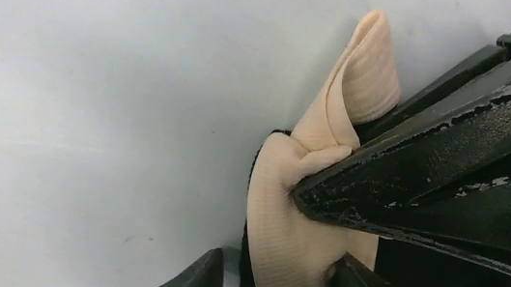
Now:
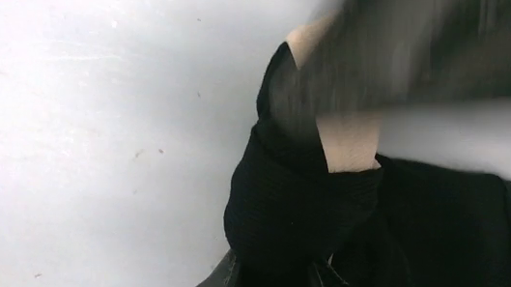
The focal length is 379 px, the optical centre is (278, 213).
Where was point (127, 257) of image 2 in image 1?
out of view
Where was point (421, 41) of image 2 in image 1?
moved
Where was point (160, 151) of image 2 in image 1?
[153, 235]
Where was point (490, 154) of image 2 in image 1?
hidden
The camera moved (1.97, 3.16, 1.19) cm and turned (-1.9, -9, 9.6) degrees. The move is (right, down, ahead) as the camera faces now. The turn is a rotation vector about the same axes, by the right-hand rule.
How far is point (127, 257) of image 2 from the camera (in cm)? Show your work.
In image 1: out of view, so can't triangulate
Depth by eye ≈ 14.8 cm
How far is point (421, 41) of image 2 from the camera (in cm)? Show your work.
In image 1: it moved, so can't triangulate
Depth by eye ≈ 7.5 cm
